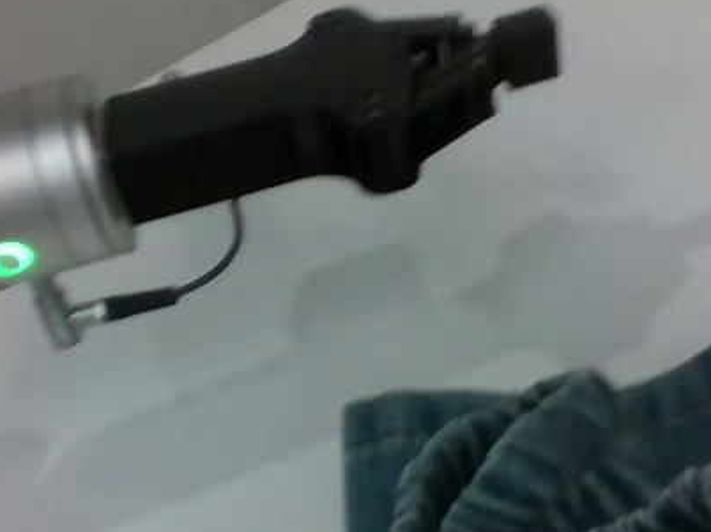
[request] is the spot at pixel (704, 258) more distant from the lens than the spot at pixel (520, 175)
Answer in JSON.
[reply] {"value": false}
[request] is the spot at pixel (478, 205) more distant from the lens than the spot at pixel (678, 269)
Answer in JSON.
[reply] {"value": true}
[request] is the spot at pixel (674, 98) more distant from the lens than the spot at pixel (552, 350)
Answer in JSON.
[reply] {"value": true}
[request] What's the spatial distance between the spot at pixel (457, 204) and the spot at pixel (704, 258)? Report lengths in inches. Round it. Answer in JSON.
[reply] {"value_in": 5}
